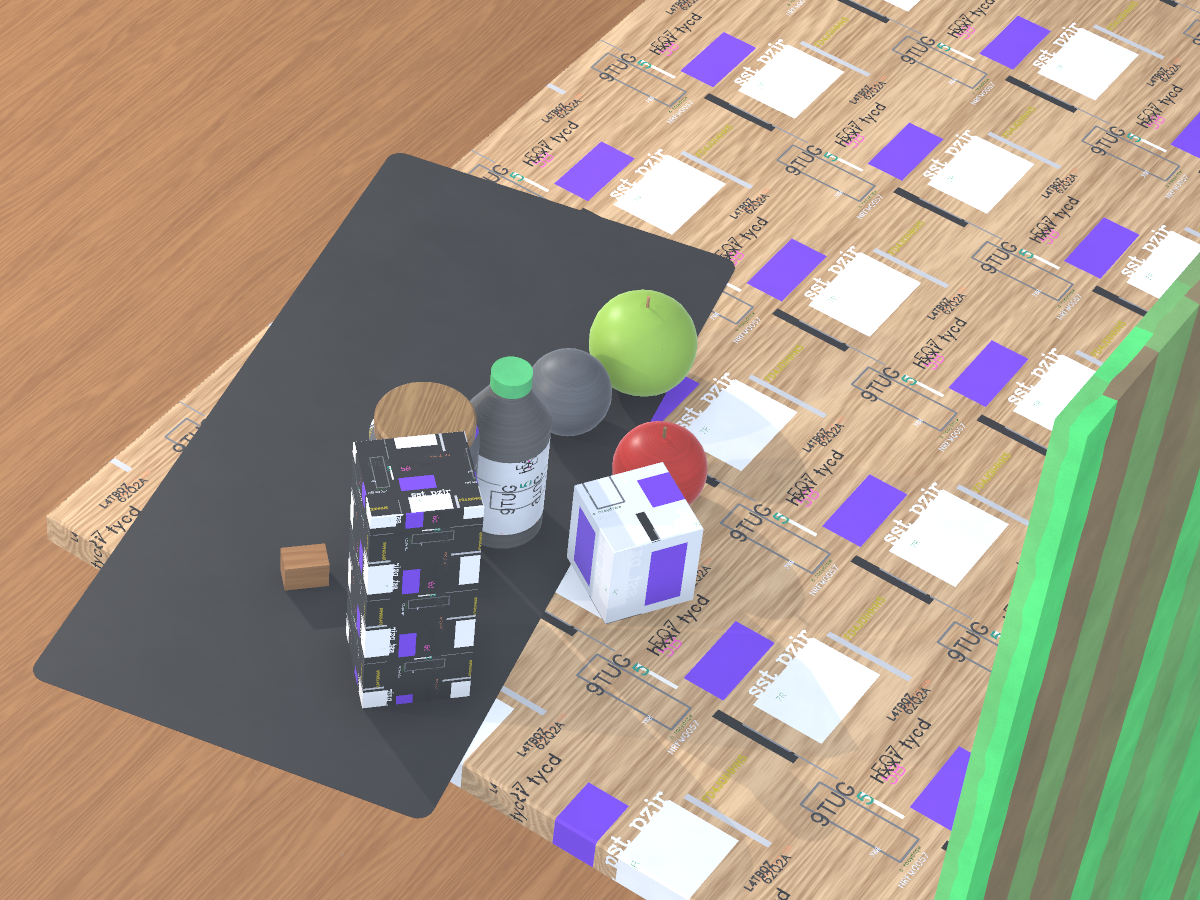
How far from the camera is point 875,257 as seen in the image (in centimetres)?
271.3

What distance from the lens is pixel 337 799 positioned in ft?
9.98

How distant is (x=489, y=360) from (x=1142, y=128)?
644mm

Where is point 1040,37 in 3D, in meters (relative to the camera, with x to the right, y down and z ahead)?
(0.388, -0.363, 2.932)

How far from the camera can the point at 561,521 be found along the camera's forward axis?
2480 millimetres

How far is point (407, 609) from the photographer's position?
2273mm

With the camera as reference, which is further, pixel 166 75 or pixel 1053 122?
pixel 166 75

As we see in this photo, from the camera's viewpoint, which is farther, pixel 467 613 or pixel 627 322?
pixel 627 322

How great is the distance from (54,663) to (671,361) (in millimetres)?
524

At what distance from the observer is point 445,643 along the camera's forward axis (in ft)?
7.57

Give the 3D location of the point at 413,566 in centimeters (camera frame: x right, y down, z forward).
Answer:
(-12.6, 7.8, 224.3)

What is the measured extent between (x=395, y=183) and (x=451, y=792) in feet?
2.05

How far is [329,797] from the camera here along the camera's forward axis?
3.04 metres

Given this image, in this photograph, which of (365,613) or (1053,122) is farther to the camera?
(1053,122)

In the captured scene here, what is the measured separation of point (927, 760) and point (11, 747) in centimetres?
104.5

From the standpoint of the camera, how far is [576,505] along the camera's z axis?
2.41 metres

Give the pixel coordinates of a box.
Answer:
(634, 542)

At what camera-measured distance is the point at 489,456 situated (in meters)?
2.39
